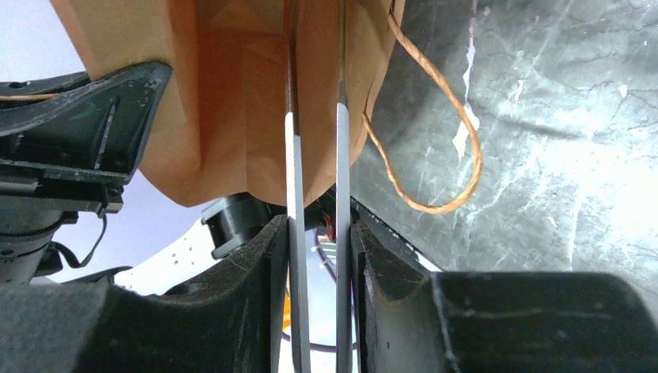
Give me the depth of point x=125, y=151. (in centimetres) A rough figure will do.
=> Its depth is about 24 centimetres.
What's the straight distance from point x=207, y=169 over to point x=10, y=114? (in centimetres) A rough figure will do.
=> 13 centimetres or so.
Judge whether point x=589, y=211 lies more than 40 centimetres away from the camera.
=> No
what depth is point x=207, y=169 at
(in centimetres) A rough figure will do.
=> 29 centimetres or so.
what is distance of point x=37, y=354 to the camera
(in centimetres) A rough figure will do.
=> Approximately 3 centimetres.
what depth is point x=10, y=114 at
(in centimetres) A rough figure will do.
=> Somewhere near 19 centimetres.
